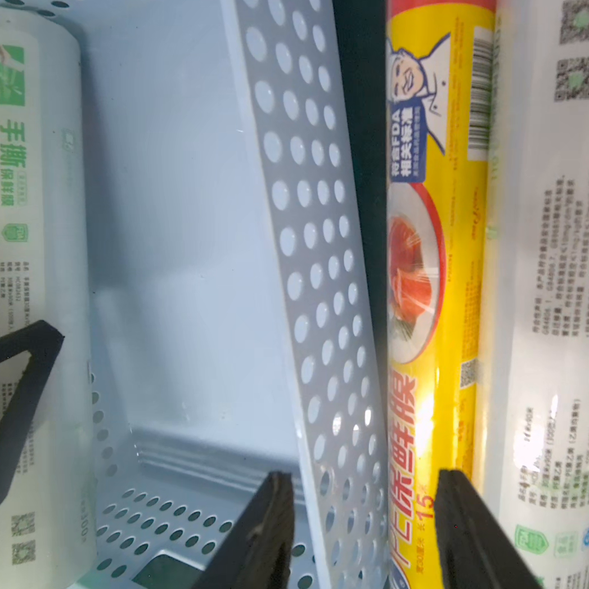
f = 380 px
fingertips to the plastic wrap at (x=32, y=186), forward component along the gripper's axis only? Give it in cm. 14.3 cm.
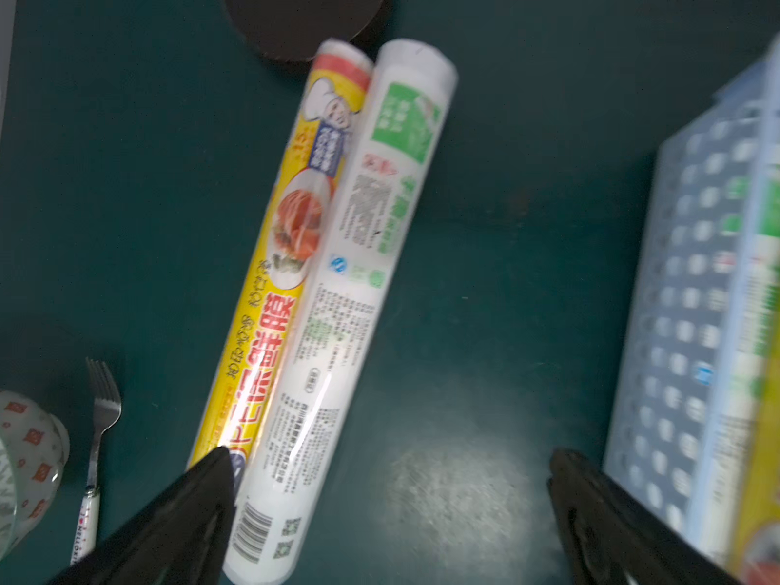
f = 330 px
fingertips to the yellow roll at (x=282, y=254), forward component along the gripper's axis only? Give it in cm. 11.3 cm.
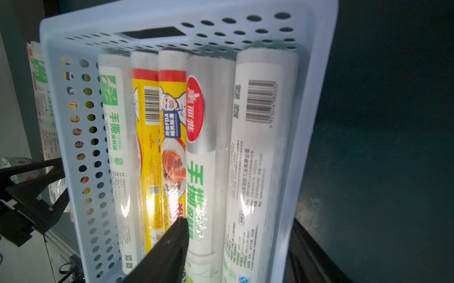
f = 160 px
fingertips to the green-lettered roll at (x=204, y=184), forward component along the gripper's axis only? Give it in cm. 5.2 cm.
